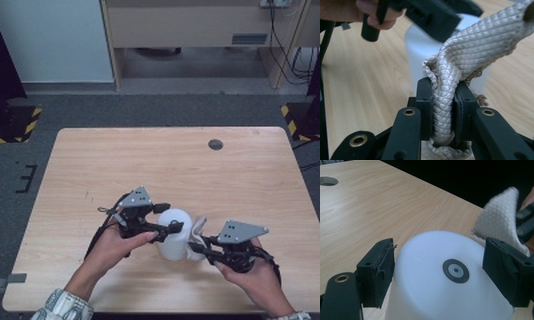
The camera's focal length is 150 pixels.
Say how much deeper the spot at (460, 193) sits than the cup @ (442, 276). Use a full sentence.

With the cup @ (442, 276) set to zero depth, the spot at (460, 193) sits at 0.462 m.

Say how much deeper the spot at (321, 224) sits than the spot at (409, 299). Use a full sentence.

With the spot at (409, 299) set to zero depth, the spot at (321, 224) sits at 0.165 m.

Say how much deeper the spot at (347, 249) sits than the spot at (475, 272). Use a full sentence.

With the spot at (475, 272) set to zero depth, the spot at (347, 249) sits at 0.136 m.

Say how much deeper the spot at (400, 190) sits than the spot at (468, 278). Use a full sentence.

With the spot at (468, 278) set to zero depth, the spot at (400, 190) sits at 0.322 m.

